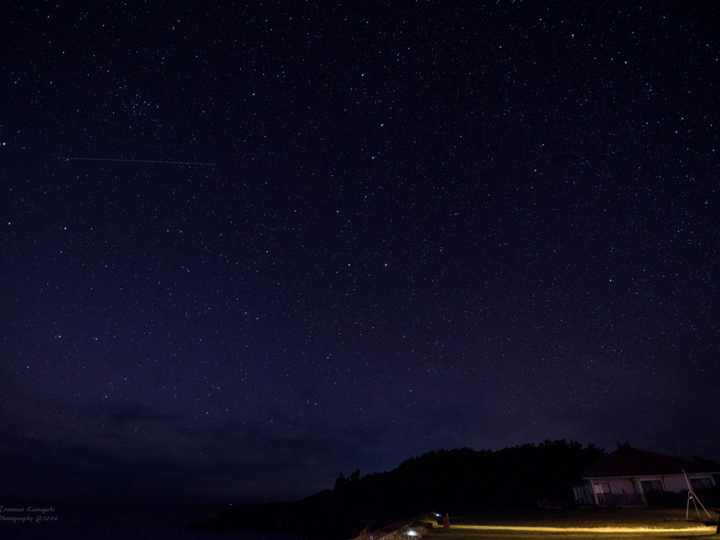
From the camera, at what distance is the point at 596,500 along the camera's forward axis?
29.7 meters

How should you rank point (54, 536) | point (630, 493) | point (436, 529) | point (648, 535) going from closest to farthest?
point (648, 535) < point (436, 529) < point (630, 493) < point (54, 536)

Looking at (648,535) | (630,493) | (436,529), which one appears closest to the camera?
(648,535)

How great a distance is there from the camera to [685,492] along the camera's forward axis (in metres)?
27.2

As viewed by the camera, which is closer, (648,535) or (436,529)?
(648,535)

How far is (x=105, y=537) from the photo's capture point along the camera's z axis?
208 ft

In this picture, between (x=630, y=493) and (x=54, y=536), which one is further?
(x=54, y=536)

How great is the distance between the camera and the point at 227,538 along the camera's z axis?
5828cm

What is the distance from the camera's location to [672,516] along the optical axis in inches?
701

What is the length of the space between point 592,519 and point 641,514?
10.5 feet

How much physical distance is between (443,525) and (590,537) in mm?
6396

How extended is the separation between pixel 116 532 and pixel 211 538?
81.1 ft

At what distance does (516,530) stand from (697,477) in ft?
76.5

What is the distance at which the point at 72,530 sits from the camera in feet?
246

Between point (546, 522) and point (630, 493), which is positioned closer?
point (546, 522)

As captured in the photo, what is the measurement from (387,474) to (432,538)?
57719mm

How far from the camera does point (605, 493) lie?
97.7ft

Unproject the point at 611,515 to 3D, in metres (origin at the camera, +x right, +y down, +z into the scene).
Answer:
(12.31, 12.13, 20.54)

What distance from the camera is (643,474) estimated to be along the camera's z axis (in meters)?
29.6

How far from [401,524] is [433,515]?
693cm

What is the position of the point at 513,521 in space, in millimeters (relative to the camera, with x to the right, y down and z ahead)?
(7335, 12080, 19981)

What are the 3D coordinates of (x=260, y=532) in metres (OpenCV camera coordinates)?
(-15.39, 40.66, 64.23)

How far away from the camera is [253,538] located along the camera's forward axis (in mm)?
57149
